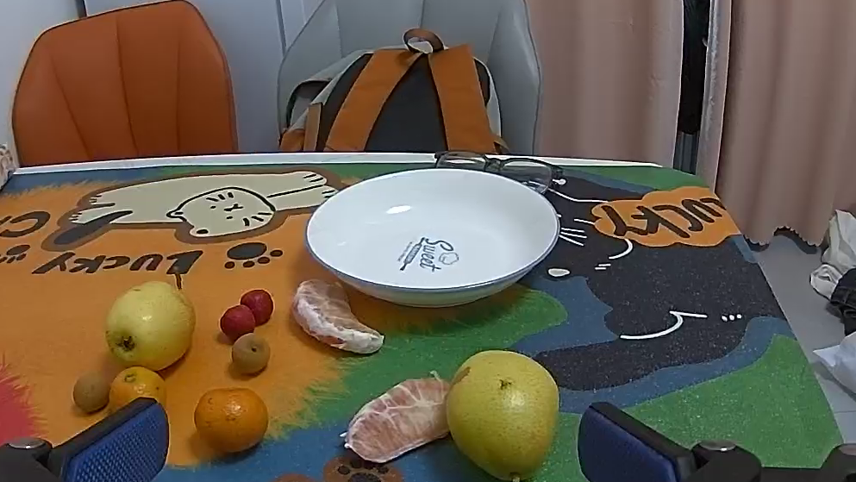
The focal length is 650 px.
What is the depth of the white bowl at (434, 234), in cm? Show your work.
True span ≈ 20.3 cm
Edges: (305, 236), (559, 236)
Span in pixels = 559 - 305 = 254 px
Distance = focal length · true span / span in pixels = 650 · 20.3 / 254 = 51.9 cm
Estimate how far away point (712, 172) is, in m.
1.721
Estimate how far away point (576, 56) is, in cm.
165.9
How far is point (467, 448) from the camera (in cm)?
32.4
